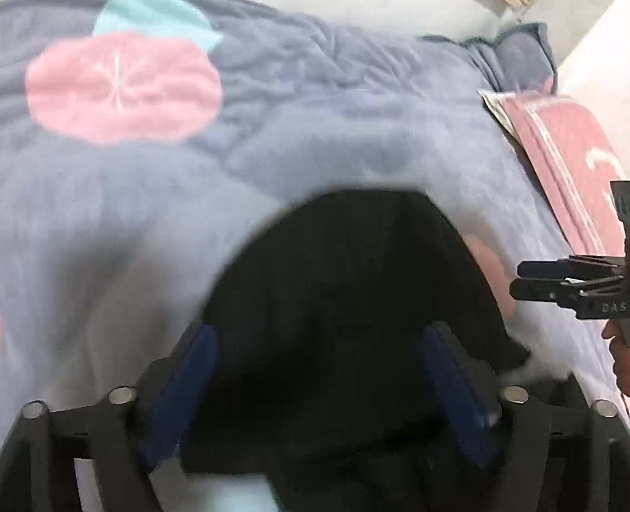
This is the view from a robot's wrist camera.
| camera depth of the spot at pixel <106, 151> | 0.242 m |
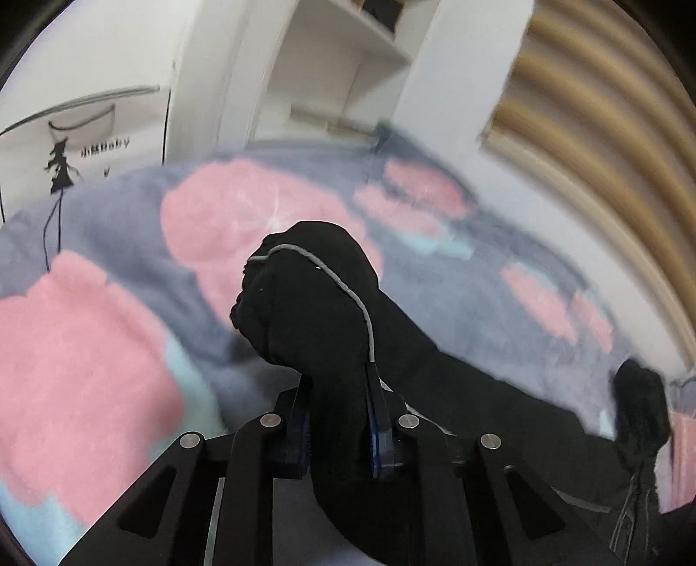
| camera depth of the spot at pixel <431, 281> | 0.331 m |
